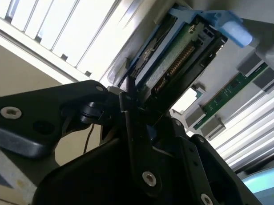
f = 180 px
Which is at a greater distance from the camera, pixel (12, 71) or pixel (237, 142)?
When pixel (12, 71) and pixel (237, 142) are compared by camera distance, the farther is pixel (237, 142).
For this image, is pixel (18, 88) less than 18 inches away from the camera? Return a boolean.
true
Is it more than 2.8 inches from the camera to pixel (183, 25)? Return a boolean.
true
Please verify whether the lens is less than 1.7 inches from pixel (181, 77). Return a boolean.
false
